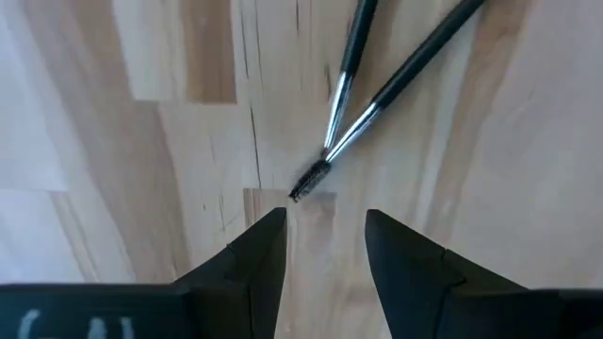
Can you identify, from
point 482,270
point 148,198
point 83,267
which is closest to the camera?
point 482,270

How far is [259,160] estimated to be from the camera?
13.9 centimetres

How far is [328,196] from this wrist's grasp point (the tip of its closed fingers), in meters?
0.04

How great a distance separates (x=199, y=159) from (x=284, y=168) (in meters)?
0.04

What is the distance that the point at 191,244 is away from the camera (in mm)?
163

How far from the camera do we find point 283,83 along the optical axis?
12.3 cm

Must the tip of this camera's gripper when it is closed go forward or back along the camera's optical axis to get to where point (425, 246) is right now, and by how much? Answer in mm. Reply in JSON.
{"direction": "back", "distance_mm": 32}

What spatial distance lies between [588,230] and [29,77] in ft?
0.86

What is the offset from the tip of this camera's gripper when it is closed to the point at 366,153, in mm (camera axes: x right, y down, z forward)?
(18, -28, 25)

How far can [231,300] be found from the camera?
0.146ft

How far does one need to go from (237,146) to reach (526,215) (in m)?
0.14

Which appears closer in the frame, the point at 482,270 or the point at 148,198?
the point at 482,270

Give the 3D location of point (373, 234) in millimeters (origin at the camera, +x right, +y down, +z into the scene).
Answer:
(22, 19, 96)

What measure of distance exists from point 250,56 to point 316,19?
29 millimetres

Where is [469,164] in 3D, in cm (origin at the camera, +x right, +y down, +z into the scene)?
(7.4, -0.4, 13.5)

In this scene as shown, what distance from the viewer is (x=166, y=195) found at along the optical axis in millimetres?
150

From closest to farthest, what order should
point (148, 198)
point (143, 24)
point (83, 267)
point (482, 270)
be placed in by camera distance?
point (482, 270) < point (143, 24) < point (148, 198) < point (83, 267)

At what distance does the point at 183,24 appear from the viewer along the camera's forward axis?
0.377ft

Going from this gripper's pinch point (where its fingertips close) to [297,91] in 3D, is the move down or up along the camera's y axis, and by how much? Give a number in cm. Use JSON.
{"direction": "up", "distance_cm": 5.2}

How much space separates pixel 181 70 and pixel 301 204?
0.08 metres

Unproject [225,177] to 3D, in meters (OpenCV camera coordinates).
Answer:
(-0.037, 0.002, 0.144)

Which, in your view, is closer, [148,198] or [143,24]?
[143,24]

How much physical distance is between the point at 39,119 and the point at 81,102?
2.3 centimetres

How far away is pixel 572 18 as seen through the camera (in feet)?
0.35

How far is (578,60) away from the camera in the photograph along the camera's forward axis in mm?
114

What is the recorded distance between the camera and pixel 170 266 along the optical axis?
170 millimetres
